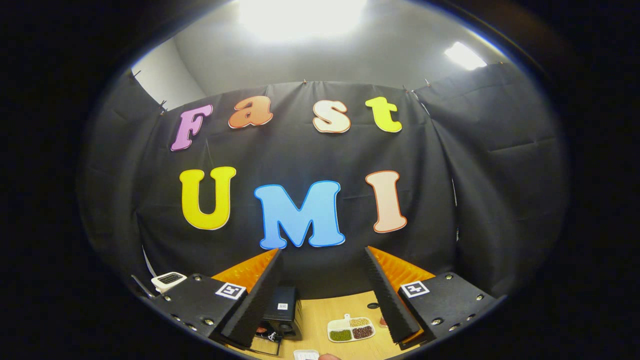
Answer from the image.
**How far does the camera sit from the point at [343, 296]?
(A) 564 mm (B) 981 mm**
A

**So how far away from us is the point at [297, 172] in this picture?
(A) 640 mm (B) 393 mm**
A

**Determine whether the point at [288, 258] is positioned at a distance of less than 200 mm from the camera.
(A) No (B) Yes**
A

